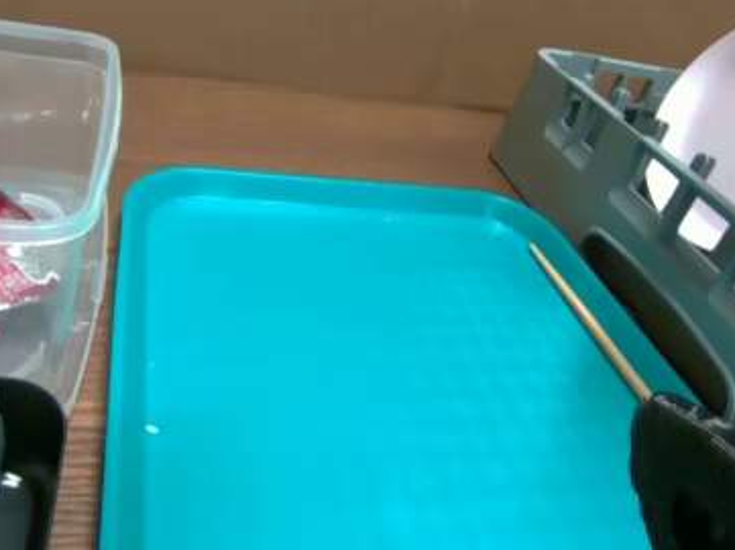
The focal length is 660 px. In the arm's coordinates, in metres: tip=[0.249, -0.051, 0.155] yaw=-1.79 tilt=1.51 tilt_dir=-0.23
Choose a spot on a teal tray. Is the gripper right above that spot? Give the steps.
Teal tray: pixel (373, 400)
Where the gripper would land: below the image
Gap right in the image ≈ 0.066 m
Gap up in the image ≈ 0.161 m
Image right, in the arm's axes = (cos(yaw), sin(yaw)) = (cos(-1.79), sin(-1.79)) = (-0.217, -0.976)
Image up, in the arm's axes = (-sin(yaw), cos(yaw)) = (0.976, -0.217)
Move = gap right · image right + gap up · image up = 0.066 · (-0.217, -0.976) + 0.161 · (0.976, -0.217) = (0.143, -0.099) m
Target = tip + move = (0.249, -0.051) + (0.143, -0.099) = (0.392, -0.150) m
Distance to move = √(0.143² + (-0.099)²) = 0.174 m
Lined up (within 0.02 m)? 0.174 ≥ 0.02, so no
